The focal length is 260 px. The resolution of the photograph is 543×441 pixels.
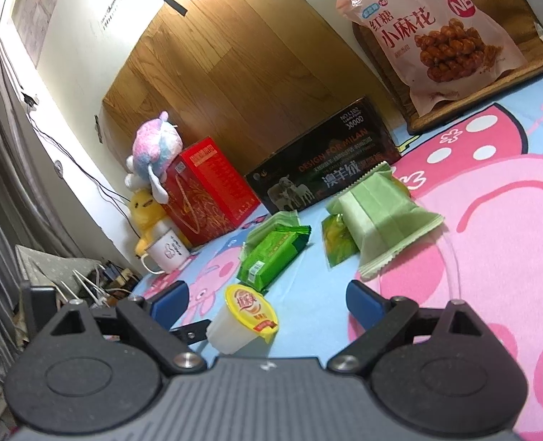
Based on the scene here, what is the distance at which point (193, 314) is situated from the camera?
298 mm

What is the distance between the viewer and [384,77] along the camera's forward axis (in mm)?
387

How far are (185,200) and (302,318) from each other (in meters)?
0.465

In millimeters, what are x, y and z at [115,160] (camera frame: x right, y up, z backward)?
(-526, 203, -780)

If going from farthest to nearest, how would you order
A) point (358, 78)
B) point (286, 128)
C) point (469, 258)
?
point (286, 128) → point (358, 78) → point (469, 258)

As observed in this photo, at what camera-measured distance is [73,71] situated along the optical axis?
62.2 cm

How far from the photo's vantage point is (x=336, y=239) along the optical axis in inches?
8.56

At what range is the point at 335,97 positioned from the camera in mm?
443

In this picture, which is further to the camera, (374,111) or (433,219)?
(374,111)

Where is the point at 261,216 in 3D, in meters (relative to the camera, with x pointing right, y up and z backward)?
(-0.018, 0.007, -0.480)

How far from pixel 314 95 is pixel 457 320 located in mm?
465

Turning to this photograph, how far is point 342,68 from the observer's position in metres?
0.403

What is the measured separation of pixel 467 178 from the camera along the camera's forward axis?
0.158m

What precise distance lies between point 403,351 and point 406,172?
221 mm

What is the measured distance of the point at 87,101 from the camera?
0.679m

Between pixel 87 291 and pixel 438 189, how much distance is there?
98.7 centimetres

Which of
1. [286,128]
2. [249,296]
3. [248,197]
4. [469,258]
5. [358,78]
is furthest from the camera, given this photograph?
[248,197]

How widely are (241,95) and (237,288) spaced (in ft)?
1.438

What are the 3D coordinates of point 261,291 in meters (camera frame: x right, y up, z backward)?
(-0.009, -0.065, -0.238)

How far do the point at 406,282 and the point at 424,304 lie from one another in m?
0.021

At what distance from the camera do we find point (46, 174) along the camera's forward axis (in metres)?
0.762

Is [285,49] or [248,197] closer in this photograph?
[285,49]
